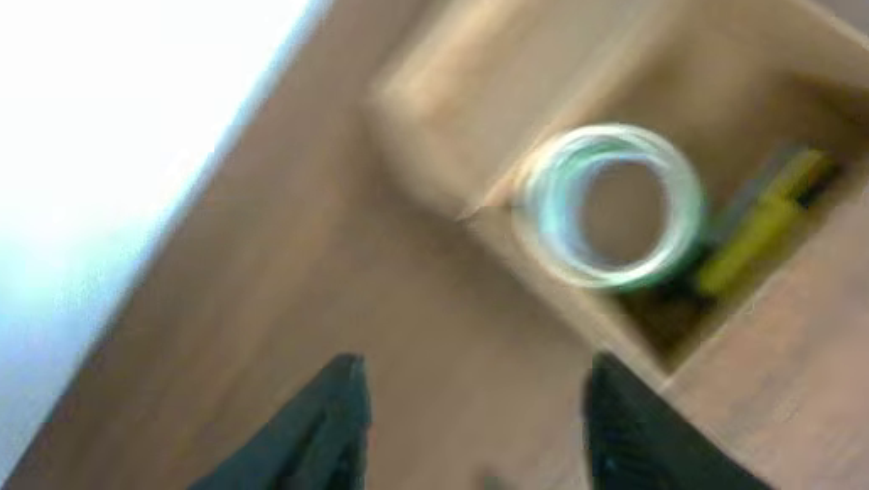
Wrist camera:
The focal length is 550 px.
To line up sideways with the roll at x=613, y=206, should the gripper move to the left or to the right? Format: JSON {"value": "right"}
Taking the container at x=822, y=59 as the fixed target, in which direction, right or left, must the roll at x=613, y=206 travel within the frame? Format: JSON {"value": "right"}
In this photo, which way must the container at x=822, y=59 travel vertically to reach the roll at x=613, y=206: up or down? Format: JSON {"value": "down"}
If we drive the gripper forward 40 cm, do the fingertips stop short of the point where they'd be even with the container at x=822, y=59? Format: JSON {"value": false}
